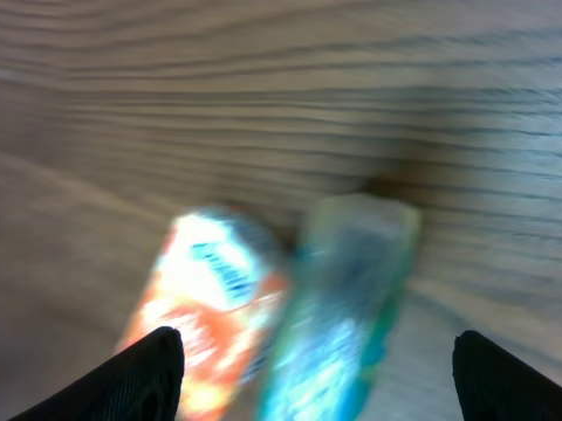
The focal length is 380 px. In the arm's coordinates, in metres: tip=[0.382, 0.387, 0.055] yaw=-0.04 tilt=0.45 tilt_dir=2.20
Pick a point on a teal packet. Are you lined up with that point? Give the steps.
Teal packet: at (356, 247)
Going straight down, the gripper lands at: (329, 334)
Error right in the picture ~ 0.007 m
Error up in the picture ~ 0.024 m
Picture right, in the arm's axes = (cos(yaw), sin(yaw)) = (cos(-0.04), sin(-0.04)) = (0.999, -0.040)
Picture up, in the arm's axes = (-sin(yaw), cos(yaw)) = (0.040, 0.999)
Move = error right * picture right + error up * picture up = 0.007 * (0.999, -0.040) + 0.024 * (0.040, 0.999) = (0.008, 0.024) m
Goal = tip + move = (0.382, 0.387) + (0.008, 0.024) = (0.390, 0.411) m
Length of the move = sqrt(0.008**2 + 0.024**2) = 0.025 m
Lined up (within 0.02 m)? 0.025 >= 0.02, so no
